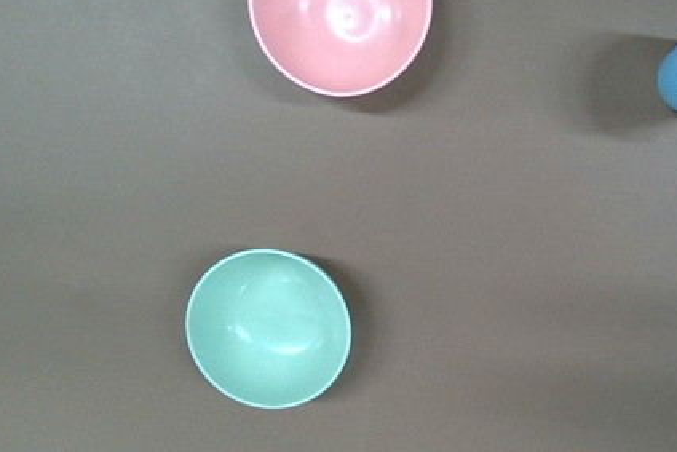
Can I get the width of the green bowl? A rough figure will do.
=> Roughly 5 inches.
